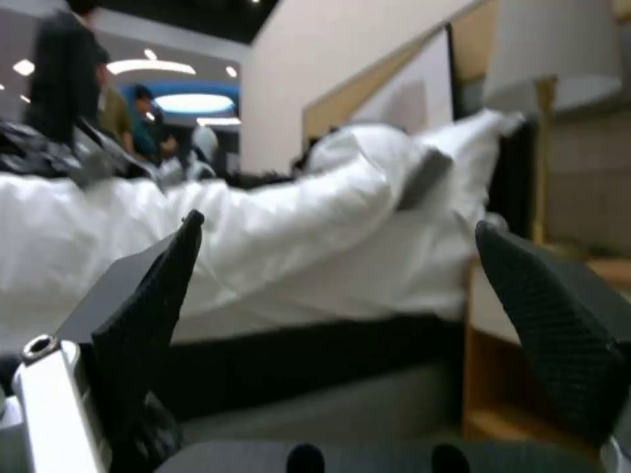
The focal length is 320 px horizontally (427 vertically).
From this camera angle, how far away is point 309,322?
731 mm

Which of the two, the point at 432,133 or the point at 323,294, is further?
the point at 432,133

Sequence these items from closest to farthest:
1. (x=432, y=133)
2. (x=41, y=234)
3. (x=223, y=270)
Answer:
1. (x=41, y=234)
2. (x=223, y=270)
3. (x=432, y=133)

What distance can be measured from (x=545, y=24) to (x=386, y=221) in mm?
520

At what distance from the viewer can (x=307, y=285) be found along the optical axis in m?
0.699

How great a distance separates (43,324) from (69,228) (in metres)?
0.112

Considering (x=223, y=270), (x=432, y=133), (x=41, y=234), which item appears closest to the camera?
(x=41, y=234)

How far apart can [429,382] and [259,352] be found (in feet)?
1.733

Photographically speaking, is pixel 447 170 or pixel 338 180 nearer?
pixel 338 180

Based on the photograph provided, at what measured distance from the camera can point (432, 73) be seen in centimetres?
126.5

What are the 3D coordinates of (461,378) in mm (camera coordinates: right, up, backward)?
(462, -332, -999)

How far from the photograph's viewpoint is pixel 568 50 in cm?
73.3

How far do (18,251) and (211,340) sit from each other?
1.059 feet

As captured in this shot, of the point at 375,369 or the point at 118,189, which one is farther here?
the point at 375,369

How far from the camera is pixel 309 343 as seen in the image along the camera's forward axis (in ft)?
2.433

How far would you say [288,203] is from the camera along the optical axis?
26.32 inches

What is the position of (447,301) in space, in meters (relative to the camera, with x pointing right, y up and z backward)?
(0.374, -0.133, -0.896)

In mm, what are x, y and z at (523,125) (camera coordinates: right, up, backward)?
(668, 270, -1012)

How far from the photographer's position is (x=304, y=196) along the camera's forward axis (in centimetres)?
68.8

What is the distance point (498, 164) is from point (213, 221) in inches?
36.93

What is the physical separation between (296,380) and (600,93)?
36.91 inches

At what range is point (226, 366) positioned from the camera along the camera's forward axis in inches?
26.13

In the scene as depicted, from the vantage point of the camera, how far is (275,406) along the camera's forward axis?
695mm
